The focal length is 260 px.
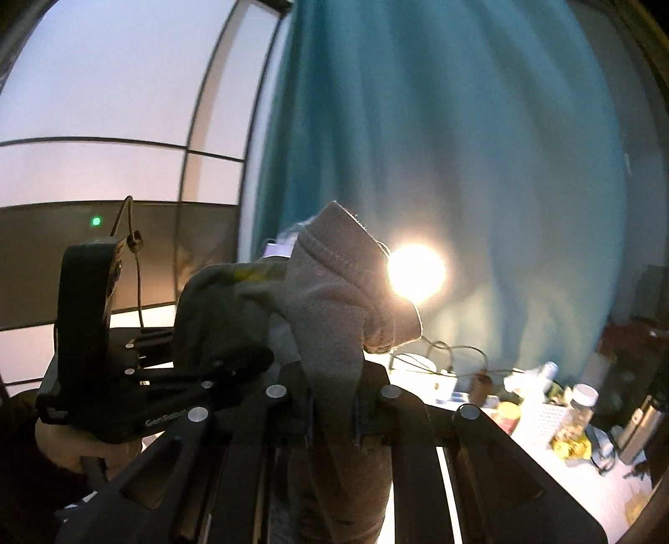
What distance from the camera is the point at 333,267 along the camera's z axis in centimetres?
10.7

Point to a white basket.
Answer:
(543, 419)

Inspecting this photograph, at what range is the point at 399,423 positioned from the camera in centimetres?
6.4

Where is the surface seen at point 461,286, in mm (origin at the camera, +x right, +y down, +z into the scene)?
(268, 22, 482)

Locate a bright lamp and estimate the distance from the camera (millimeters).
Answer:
[416, 272], 454 millimeters

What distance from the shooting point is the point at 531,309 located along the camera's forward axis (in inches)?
15.63

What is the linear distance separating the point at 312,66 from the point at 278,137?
264mm

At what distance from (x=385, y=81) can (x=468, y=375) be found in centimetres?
70.2

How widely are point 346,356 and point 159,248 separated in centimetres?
57.9

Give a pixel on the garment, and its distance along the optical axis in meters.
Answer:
(330, 301), 0.096 meters

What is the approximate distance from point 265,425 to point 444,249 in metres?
0.504

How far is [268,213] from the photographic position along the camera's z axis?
687 mm

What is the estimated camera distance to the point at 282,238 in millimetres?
616

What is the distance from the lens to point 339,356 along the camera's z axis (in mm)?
86

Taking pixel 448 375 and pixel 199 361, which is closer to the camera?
pixel 199 361

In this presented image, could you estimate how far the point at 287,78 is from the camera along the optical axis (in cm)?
59.4

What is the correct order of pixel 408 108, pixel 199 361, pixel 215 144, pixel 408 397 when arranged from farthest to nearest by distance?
pixel 215 144
pixel 408 108
pixel 199 361
pixel 408 397

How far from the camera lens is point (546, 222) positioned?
0.337 metres

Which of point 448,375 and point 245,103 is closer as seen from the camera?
point 448,375

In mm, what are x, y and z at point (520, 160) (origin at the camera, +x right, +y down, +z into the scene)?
(342, -209, 340)
